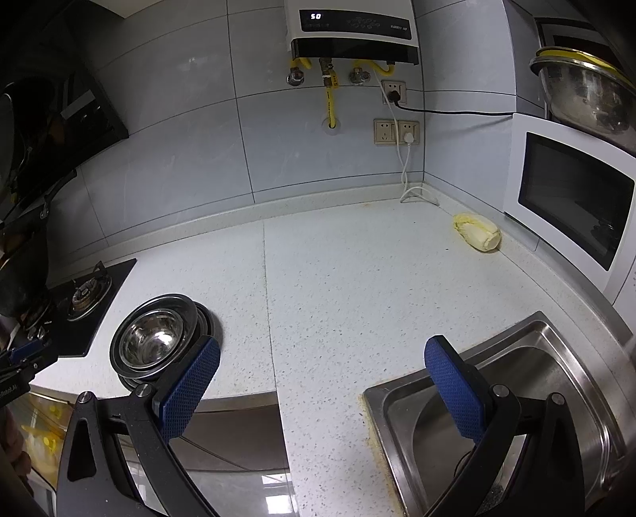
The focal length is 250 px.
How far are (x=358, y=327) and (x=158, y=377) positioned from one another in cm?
30.9

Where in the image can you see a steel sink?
[528,368]

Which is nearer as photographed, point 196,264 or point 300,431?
point 300,431

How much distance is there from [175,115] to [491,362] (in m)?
0.906

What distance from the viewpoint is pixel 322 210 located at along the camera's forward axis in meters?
0.758

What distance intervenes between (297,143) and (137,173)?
509 millimetres

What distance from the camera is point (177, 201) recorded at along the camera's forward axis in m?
0.650

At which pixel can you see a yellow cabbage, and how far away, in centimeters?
(478,232), 48.5 centimeters

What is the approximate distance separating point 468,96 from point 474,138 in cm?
12.2

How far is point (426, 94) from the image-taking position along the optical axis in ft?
1.956

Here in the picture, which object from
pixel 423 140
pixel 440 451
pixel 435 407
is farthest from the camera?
pixel 423 140

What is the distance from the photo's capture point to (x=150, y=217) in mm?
649

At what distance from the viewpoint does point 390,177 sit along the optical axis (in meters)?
0.772

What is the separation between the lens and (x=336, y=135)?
65.4cm

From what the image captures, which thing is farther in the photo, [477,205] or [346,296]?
[477,205]

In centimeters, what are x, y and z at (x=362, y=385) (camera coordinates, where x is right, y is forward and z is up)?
(5.3, 28.7, -15.0)

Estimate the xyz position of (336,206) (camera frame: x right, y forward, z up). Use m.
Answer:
(0.050, 0.768, 0.196)

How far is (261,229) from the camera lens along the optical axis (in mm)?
687

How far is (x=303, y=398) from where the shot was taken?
0.914ft

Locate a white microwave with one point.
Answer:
(572, 199)
